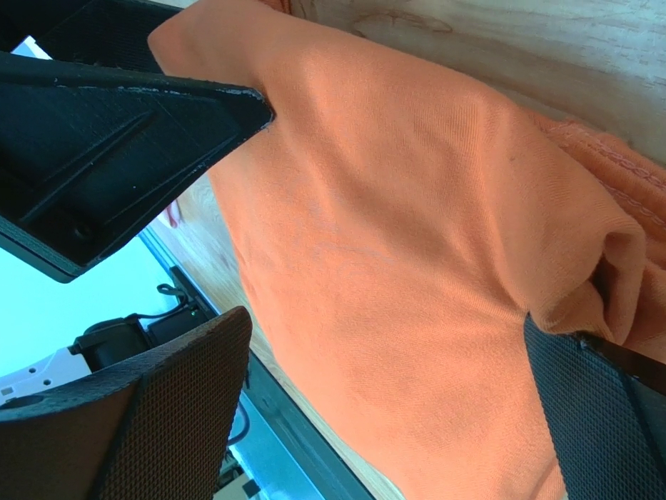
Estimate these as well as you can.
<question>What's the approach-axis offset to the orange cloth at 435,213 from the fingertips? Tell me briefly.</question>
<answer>Around 17 millimetres forward.</answer>
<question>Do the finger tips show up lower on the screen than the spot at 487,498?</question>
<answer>No.</answer>
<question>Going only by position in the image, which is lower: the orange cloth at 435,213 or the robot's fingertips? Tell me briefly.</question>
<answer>The robot's fingertips are lower in the image.</answer>
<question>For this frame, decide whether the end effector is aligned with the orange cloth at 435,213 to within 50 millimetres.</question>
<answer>yes</answer>
